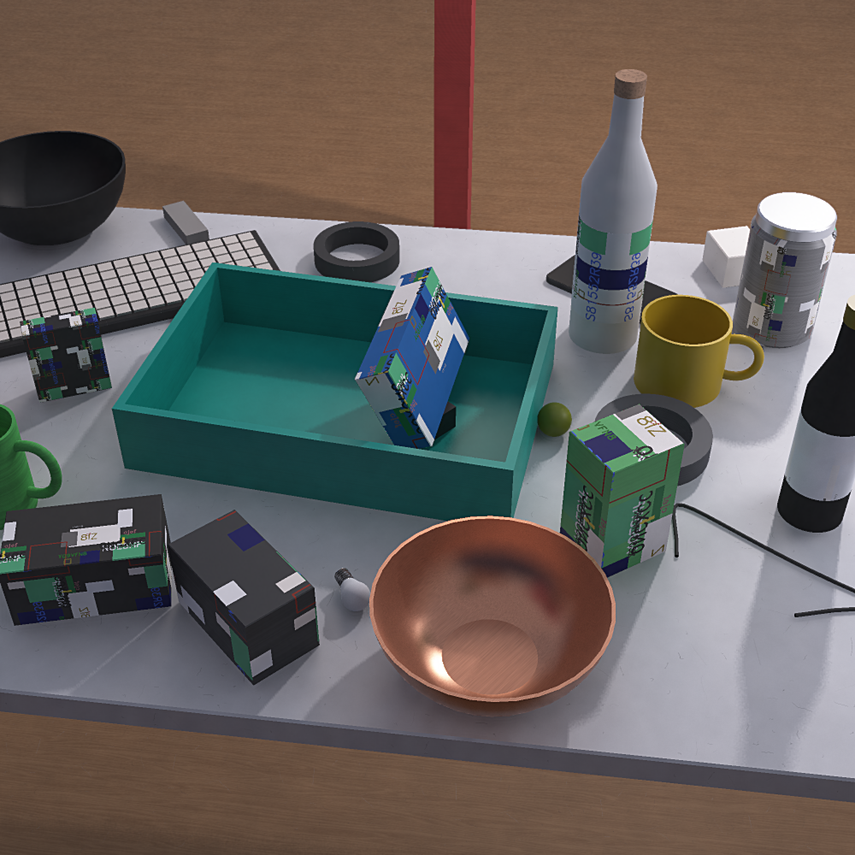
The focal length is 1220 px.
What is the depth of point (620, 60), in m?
3.523
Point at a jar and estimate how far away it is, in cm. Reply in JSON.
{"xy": [785, 269], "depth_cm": 126.8}
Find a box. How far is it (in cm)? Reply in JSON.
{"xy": [66, 354], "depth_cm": 124.1}
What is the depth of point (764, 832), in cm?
162.0
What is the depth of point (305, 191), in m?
2.940
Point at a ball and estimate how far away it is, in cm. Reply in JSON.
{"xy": [554, 419], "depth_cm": 120.0}
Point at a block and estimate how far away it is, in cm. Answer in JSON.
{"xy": [185, 222], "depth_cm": 151.4}
